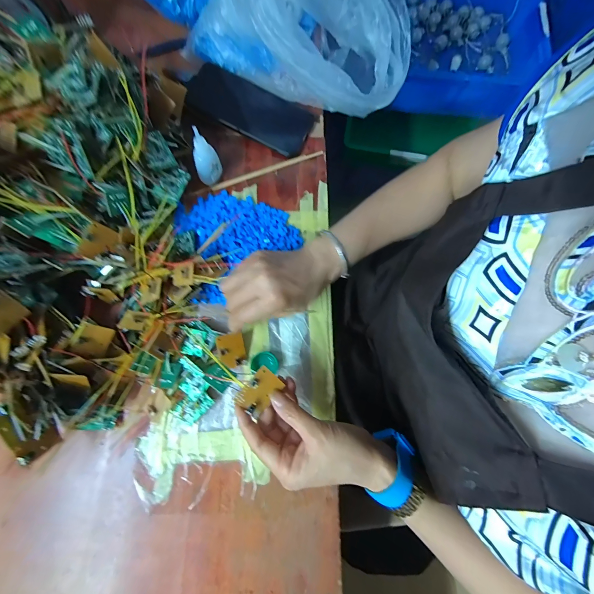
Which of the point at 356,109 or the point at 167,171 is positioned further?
the point at 356,109

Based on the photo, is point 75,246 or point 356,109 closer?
point 75,246

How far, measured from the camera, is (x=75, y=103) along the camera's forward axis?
0.279 meters

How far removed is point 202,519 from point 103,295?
277mm

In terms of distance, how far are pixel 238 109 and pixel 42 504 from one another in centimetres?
58.2

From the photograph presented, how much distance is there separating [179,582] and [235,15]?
0.668 m

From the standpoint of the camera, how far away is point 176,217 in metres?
0.390

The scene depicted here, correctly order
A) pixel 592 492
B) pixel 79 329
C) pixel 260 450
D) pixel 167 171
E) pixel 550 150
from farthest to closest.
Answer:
pixel 167 171 > pixel 79 329 > pixel 260 450 > pixel 550 150 > pixel 592 492

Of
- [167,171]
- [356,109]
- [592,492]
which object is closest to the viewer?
[592,492]

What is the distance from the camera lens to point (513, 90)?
0.746 m

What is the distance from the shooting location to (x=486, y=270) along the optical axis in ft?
0.702

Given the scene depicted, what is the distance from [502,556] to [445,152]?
375mm

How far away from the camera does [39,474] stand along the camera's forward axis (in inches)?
12.85

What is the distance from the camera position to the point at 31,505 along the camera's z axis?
322 mm

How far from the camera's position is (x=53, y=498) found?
323 mm

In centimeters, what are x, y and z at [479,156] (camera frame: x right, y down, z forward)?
(18.6, -14.3, 29.6)

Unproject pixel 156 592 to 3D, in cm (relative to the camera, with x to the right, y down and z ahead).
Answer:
(-14.9, 31.3, 30.9)

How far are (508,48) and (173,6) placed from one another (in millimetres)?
994

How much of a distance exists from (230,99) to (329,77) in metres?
0.185

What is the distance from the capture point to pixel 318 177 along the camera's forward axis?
1.379 ft

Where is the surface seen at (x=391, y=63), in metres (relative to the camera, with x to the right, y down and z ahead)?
(0.141, -0.347, 0.433)

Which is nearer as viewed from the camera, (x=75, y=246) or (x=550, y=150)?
(x=550, y=150)

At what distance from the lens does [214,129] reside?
42.6 centimetres
